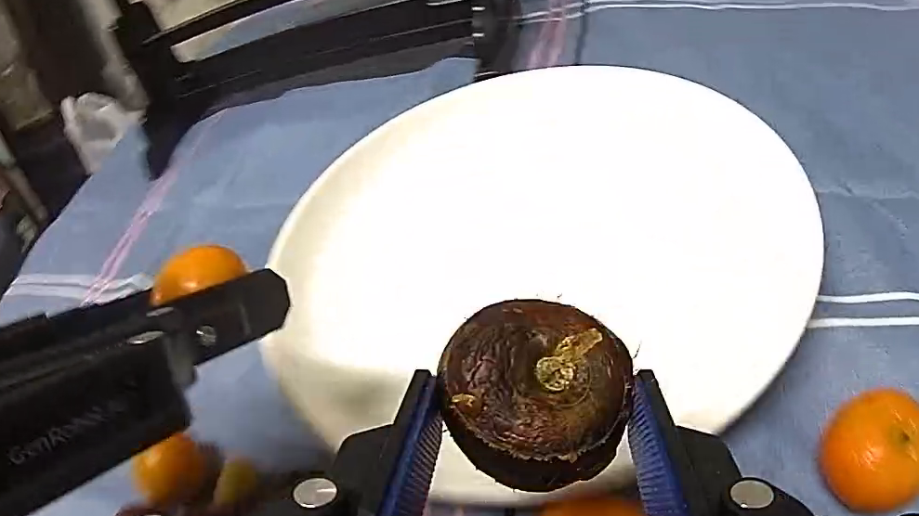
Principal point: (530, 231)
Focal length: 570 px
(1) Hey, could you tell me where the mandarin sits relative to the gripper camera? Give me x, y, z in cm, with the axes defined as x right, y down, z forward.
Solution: (11.0, 6.7, 15.1)
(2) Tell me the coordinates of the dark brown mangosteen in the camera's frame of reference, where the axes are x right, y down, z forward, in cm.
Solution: (0.0, 3.0, 11.0)
